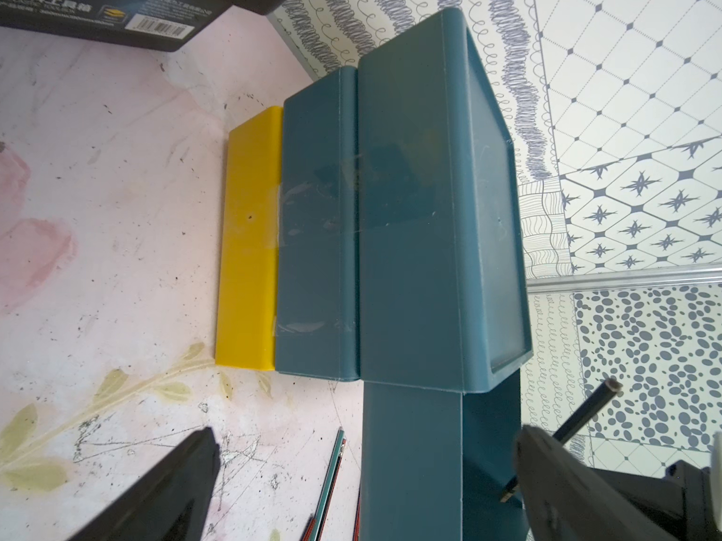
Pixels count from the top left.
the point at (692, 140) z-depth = 44.5 centimeters
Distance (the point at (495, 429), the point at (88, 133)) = 40.4 centimeters
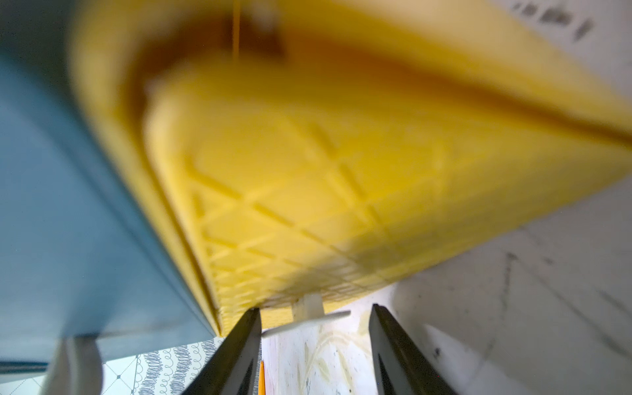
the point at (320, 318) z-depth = 8.6 centimeters
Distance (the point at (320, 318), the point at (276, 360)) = 33.5 centimeters
